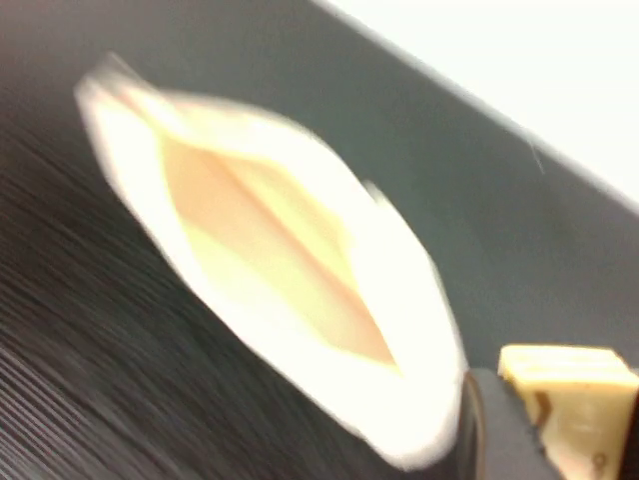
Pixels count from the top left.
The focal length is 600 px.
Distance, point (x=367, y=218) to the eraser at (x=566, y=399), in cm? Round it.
My estimate is 26 cm.

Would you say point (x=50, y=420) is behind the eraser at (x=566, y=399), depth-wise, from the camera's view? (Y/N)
Y.

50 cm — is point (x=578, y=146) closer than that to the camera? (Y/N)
Y.

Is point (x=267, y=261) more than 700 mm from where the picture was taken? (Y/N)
N.

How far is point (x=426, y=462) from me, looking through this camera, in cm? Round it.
It's roughly 34 cm from the lens.

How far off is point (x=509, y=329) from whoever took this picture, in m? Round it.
That's 0.36 m.

